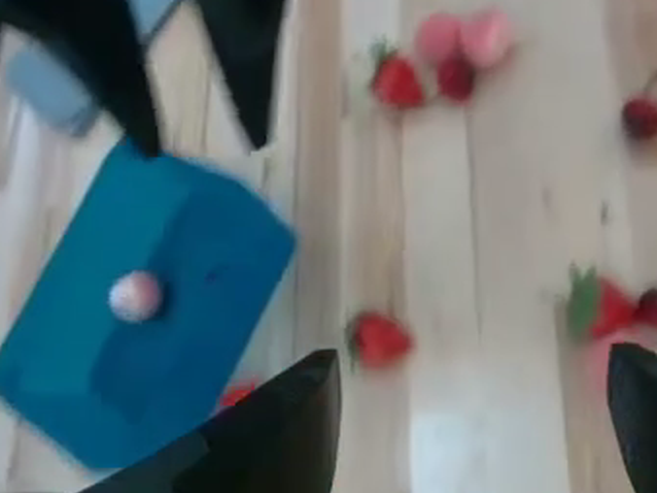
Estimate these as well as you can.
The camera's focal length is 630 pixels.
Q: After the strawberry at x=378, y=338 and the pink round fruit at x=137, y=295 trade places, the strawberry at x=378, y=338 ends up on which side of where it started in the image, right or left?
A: left
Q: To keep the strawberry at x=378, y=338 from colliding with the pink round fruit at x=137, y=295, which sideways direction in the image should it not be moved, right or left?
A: left
